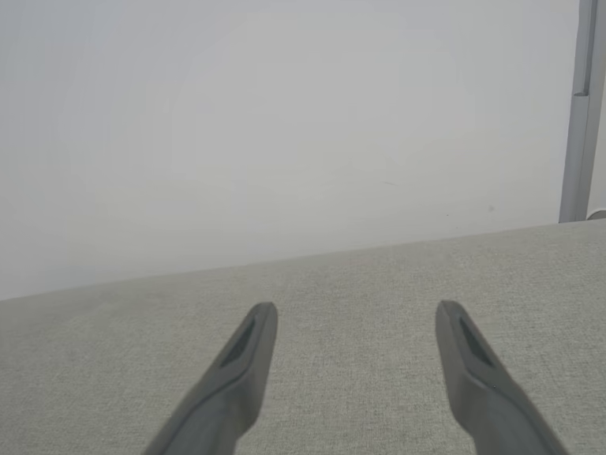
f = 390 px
The depth of the point at column 204, row 9 minus the depth of the point at column 574, row 438 comes out to 31.8 centimeters.
The direct distance between the point at column 204, row 9 and the point at column 574, row 438 works out to 56.6 centimeters.
From the viewpoint of this photo, the point at column 236, row 244 is 63.9 centimeters away.
From the lens, the point at column 394, row 254 is about 41.2 centimeters away.
The point at column 369, row 51 and the point at column 592, row 184 sit about 39.2 centimeters from each other.
The camera is separated from the point at column 291, row 250 by 63.2 centimeters.
The point at column 291, row 250 and the point at column 236, row 244 are 8.8 centimeters apart.
Looking through the camera, the point at column 592, row 184 is about 55.2 centimeters away.
